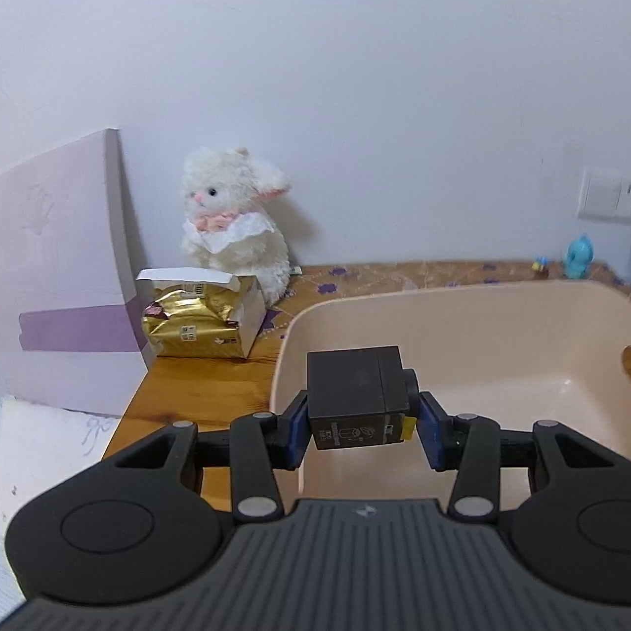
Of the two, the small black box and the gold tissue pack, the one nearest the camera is the small black box.
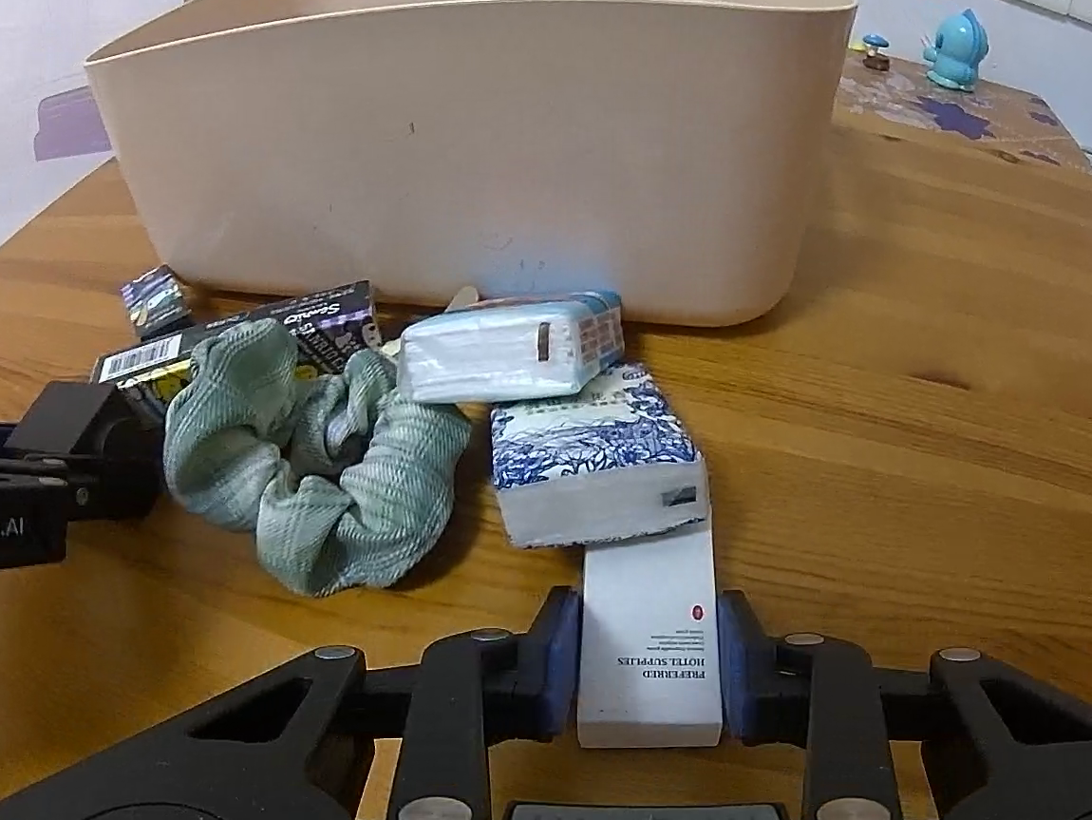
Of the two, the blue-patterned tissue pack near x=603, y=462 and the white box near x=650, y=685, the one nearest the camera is the white box.
